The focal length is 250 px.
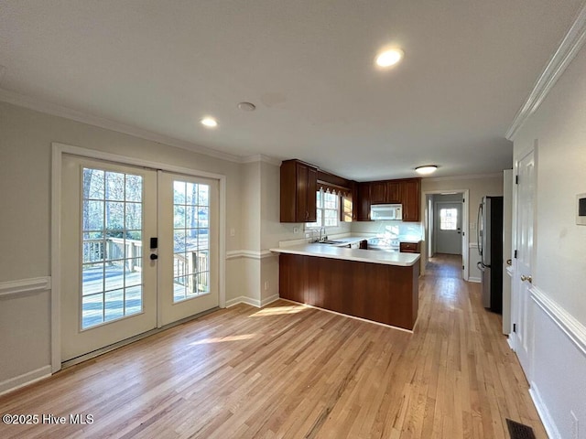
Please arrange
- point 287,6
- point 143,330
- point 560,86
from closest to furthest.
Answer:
1. point 287,6
2. point 560,86
3. point 143,330

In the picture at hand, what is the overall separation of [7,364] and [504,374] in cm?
414

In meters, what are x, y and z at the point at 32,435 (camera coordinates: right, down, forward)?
(-1.67, 1.38, 1.57)

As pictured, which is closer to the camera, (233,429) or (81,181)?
(233,429)

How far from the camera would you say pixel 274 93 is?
1.90 meters

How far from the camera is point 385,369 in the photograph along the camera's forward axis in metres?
2.26

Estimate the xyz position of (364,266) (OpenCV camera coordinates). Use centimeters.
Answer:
(98, 64, 335)

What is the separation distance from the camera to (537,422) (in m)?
1.64

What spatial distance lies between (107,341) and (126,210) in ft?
4.55

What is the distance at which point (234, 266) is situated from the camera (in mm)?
3928

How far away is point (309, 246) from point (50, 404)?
3.43 meters

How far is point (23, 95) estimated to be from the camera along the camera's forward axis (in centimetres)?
197

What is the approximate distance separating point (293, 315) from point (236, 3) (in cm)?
337

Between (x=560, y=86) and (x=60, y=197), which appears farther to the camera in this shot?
(x=60, y=197)

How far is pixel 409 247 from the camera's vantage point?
5633 mm

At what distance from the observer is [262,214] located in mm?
3844

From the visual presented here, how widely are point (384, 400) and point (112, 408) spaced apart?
202cm

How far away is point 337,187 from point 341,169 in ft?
2.94

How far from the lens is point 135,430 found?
1.60 metres

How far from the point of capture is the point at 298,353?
8.34 ft

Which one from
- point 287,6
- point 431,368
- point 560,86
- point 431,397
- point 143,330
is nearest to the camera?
point 287,6

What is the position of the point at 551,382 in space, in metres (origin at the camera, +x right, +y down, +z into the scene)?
(1.65, 1.05, 1.57)

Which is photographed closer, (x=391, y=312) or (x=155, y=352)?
(x=155, y=352)
